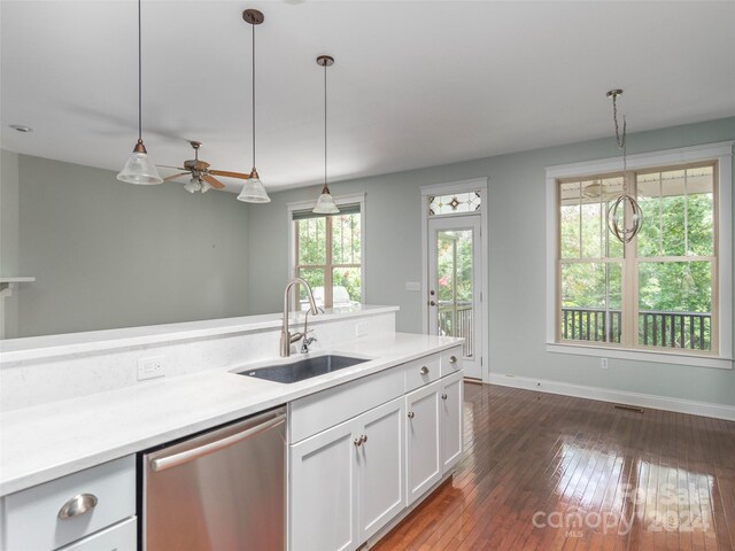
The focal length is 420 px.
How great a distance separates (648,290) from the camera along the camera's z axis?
429cm

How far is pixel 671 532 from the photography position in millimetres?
2156

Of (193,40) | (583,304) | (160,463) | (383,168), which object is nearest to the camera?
(160,463)

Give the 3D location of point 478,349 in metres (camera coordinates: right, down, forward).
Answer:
(1.37, 0.92, 5.18)

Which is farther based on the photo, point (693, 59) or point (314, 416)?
point (693, 59)

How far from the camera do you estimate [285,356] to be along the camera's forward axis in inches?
85.4

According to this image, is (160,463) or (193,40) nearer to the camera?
(160,463)

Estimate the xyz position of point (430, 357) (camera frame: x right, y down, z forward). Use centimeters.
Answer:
(36, 48, 242)

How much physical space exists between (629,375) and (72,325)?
6.51 m

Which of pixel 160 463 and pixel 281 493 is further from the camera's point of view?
pixel 281 493

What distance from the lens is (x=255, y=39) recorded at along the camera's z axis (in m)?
2.54

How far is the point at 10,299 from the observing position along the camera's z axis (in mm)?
4812

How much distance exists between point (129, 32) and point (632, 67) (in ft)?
10.8

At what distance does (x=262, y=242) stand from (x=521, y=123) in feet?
16.1

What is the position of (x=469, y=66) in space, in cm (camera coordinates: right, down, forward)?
(70, -145, 288)

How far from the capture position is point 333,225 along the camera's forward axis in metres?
6.70

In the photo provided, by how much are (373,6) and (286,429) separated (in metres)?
2.15

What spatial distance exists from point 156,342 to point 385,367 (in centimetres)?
101

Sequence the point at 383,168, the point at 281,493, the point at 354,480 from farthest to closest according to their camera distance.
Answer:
1. the point at 383,168
2. the point at 354,480
3. the point at 281,493

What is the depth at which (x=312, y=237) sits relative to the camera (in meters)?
6.92

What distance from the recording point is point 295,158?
206 inches

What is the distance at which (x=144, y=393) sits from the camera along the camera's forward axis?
5.03 ft

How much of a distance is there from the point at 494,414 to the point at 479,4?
10.9ft
